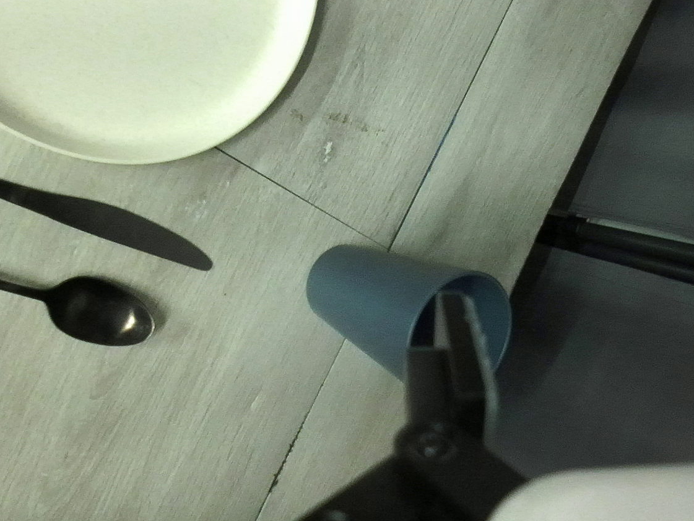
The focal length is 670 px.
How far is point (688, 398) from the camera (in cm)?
59.2
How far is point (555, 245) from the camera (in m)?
0.761
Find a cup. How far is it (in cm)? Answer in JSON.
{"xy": [376, 297], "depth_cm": 44.4}
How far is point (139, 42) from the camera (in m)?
0.407
